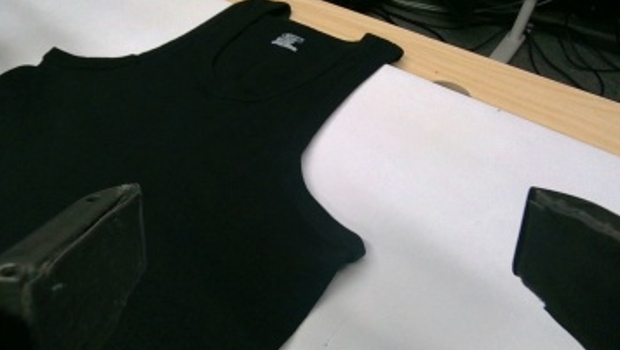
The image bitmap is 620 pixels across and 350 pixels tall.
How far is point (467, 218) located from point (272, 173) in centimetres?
14.0

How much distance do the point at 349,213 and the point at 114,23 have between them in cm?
37.0

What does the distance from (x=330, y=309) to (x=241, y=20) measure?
33.5 cm

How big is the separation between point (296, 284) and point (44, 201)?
0.665 ft

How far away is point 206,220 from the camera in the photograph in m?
0.262

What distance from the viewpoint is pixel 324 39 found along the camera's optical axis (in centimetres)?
39.6

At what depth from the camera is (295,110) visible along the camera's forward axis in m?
0.326

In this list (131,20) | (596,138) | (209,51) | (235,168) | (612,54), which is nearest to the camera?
(235,168)

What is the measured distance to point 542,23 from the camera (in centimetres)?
158.7

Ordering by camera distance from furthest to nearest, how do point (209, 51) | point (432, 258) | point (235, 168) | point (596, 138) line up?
point (209, 51) > point (596, 138) > point (235, 168) > point (432, 258)

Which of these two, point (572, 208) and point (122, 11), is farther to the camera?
point (122, 11)

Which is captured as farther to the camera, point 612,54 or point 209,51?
point 612,54

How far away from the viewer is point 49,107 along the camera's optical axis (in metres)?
0.339

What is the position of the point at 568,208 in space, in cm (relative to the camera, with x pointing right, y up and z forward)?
(5.2, -0.7, 7.9)

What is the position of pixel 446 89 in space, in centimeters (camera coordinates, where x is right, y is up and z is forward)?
(12.2, 7.7, 34.4)

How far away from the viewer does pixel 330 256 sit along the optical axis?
0.797 ft

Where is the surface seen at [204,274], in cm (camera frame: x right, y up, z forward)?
(-6.7, -6.3, 23.9)

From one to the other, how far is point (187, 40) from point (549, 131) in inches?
13.95

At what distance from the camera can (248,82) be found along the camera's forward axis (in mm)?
355

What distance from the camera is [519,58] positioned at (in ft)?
4.796

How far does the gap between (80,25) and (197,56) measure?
174 millimetres

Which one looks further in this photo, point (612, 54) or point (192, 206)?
point (612, 54)

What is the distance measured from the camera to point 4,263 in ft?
0.177
